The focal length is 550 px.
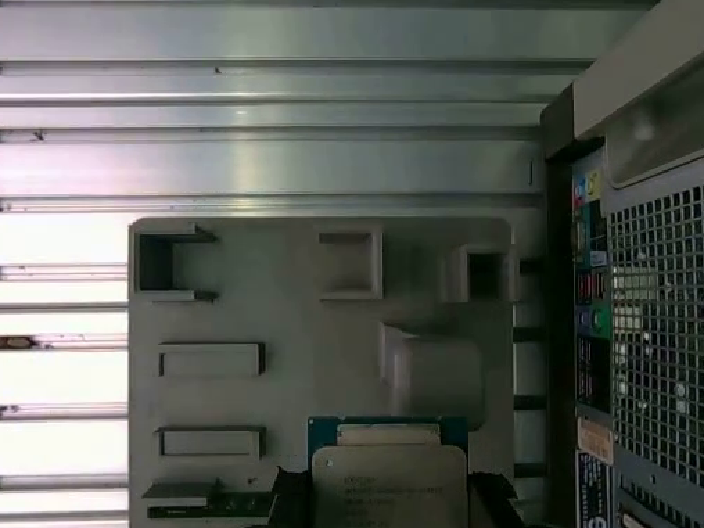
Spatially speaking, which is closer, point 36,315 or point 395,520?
point 395,520

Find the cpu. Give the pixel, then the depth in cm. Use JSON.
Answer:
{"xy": [388, 510], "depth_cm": 14.7}

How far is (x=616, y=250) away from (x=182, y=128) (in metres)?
0.243

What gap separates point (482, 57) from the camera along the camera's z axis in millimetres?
327

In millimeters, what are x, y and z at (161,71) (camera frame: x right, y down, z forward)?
(-111, -112, 324)

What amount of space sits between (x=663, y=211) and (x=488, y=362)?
0.422ft

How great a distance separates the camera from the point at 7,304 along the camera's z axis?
1.026 ft

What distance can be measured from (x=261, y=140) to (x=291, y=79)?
0.040m

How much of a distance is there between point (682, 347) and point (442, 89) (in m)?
0.193

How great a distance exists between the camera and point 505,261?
28.1 centimetres

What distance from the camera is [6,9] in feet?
1.055

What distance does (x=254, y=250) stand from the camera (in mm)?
311

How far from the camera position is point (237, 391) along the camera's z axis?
12.01 inches

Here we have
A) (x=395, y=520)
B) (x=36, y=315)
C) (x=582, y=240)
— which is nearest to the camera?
(x=395, y=520)

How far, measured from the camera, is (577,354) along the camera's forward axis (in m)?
0.299

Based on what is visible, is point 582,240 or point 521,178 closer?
point 582,240

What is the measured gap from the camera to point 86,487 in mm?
308

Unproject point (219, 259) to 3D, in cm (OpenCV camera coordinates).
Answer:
(-7.4, -0.2, 31.0)
